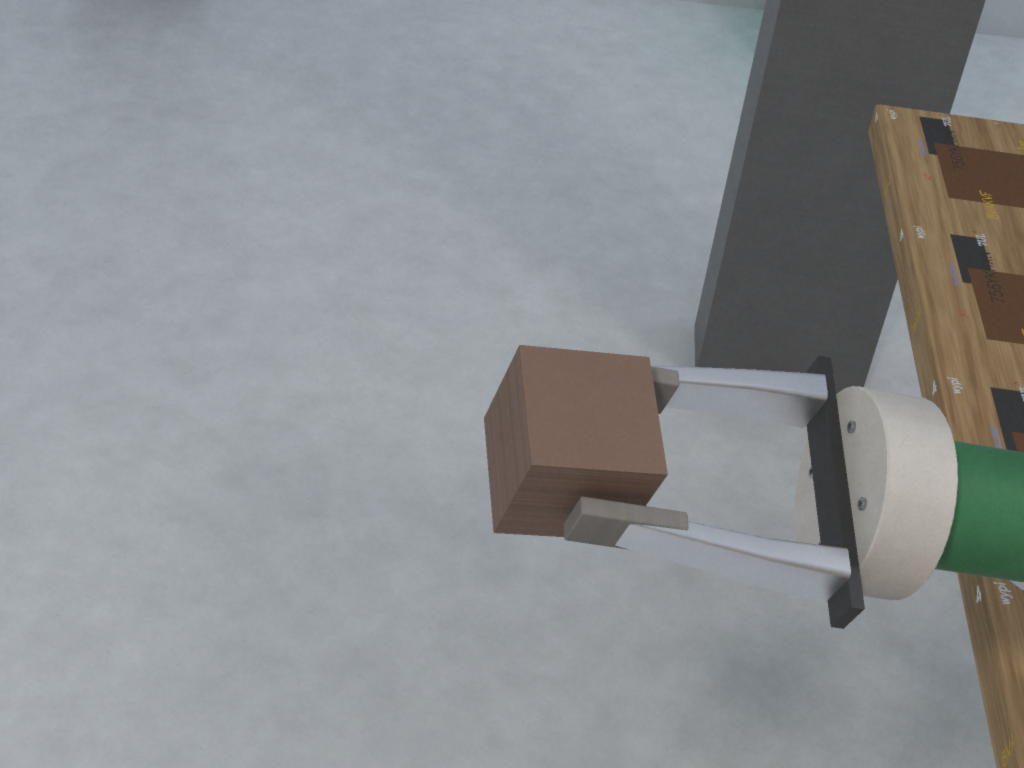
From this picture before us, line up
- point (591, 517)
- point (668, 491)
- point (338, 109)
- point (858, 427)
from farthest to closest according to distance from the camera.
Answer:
point (338, 109)
point (668, 491)
point (858, 427)
point (591, 517)

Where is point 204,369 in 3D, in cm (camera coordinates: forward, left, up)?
(216.1, 43.8, 2.1)

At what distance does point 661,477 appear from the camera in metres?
0.538

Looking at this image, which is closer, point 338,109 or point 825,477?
point 825,477

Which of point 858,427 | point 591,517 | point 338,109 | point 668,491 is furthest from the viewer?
point 338,109

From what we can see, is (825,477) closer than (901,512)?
No

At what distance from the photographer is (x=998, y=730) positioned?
2.596ft

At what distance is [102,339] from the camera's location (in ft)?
7.189

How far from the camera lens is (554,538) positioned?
196.3cm

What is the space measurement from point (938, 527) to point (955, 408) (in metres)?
0.448

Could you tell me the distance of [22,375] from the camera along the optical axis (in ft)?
6.920

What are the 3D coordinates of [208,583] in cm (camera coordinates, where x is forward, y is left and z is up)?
(183.8, 36.8, -24.2)

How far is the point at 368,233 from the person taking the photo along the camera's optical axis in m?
2.484

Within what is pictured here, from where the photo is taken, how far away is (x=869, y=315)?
2165 mm

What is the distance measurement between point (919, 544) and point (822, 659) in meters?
1.340

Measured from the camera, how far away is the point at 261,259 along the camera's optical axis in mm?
2393

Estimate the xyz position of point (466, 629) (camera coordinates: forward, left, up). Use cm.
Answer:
(182.3, 5.5, -29.5)

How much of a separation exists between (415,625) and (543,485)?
4.316 feet

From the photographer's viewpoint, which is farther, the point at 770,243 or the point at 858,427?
the point at 770,243

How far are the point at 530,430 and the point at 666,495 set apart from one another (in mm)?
1541

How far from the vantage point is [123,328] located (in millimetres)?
2217

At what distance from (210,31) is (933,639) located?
1.873m

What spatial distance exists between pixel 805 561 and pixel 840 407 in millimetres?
76
